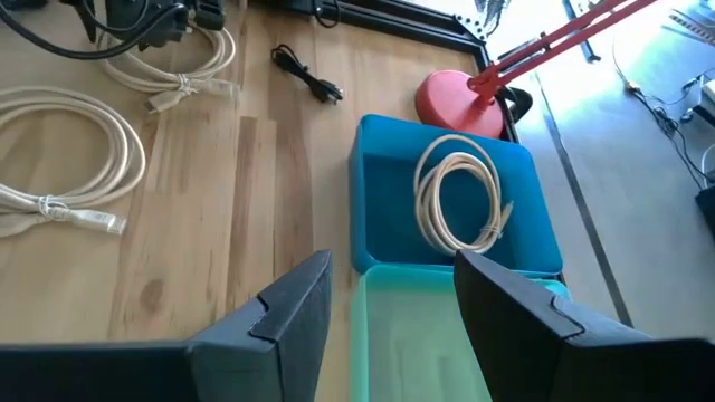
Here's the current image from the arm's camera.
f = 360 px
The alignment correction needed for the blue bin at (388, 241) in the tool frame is 19 mm right and 144 mm down.
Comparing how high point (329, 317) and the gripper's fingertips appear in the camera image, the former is lower.
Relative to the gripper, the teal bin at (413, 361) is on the right.
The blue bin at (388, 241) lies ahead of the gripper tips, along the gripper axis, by 301 mm.
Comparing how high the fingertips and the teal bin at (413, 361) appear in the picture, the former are higher.
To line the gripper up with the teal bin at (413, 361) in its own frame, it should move 43 mm right and 239 mm down.
